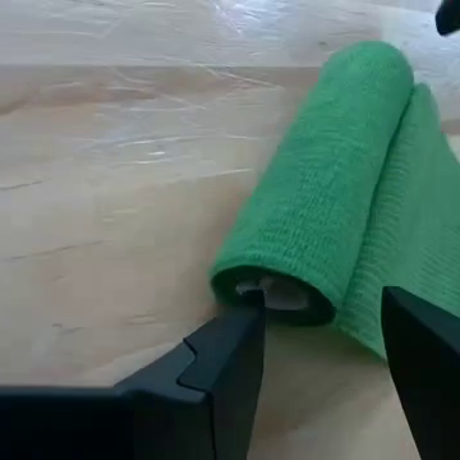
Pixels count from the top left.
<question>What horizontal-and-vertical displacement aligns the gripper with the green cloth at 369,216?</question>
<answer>That's 1.9 cm right and 1.5 cm up.</answer>
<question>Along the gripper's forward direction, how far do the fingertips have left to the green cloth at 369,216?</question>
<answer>3.1 cm along the approach axis.</answer>
